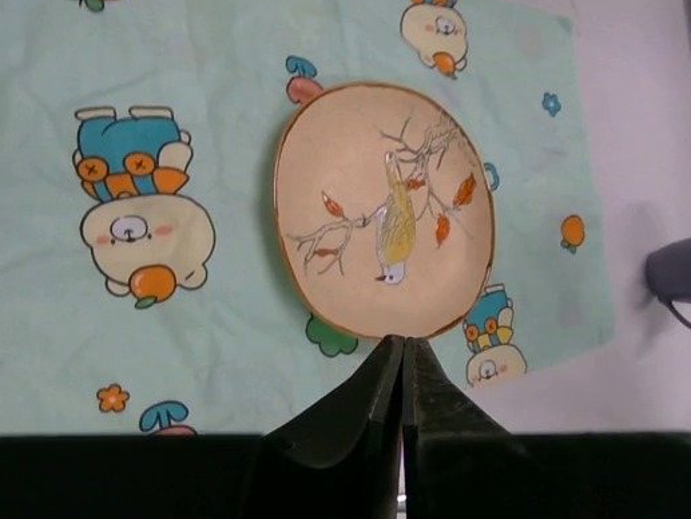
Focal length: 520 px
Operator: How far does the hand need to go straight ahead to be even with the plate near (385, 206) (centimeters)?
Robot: 22.3 cm
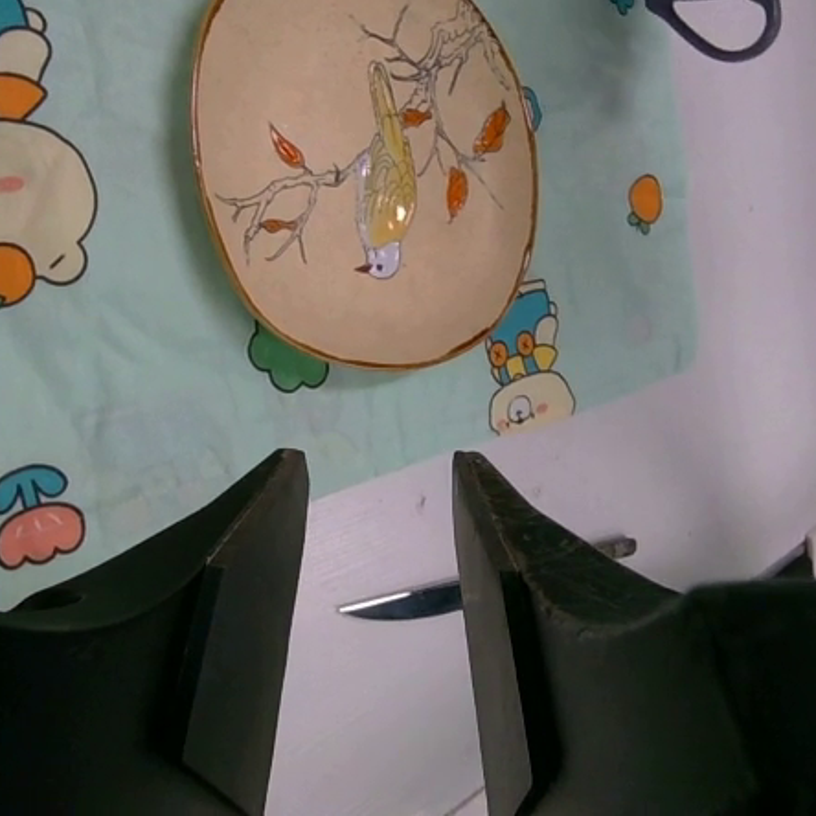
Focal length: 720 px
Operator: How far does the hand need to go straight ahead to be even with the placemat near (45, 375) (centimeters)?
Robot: 9.2 cm
